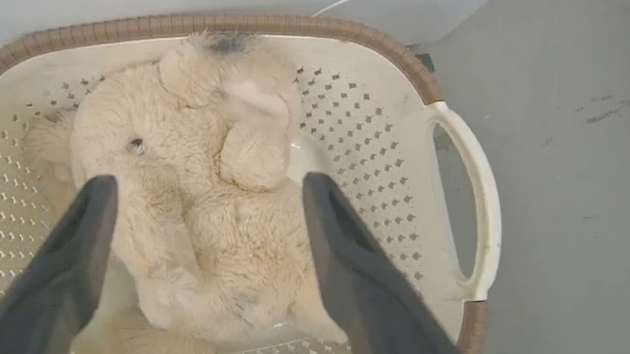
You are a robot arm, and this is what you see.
Need the farther of the spot at (417,116) and the spot at (351,180) from the camera.
(1) the spot at (417,116)
(2) the spot at (351,180)
Answer:
2
Tell me which of the plush laundry @ (211,238) and the spot at (550,118) sits nearer to the lens.
(1) the plush laundry @ (211,238)
(2) the spot at (550,118)
Answer:
1
How far from the camera would you say the basket @ (22,190) is?
(1) 20.7 cm
(2) 29.6 cm
Answer:
2
Which one is deeper in the image, the spot at (331,41) or the spot at (451,70)?
(1) the spot at (451,70)
(2) the spot at (331,41)
Answer:
1
Let me know the depth of the spot at (102,143).
(1) 120.7 cm
(2) 25.9 cm
(3) 12.0 cm
(4) 55.9 cm
Answer:
2
Say the depth of the spot at (586,188).
(1) 50.5 cm
(2) 28.6 cm
Answer:
1
Checking: how far is the basket @ (22,190) from the plush laundry @ (211,238)?
(1) 1.5 cm
(2) 14.5 cm
(3) 6.8 cm
(4) 3.2 cm
Answer:
2
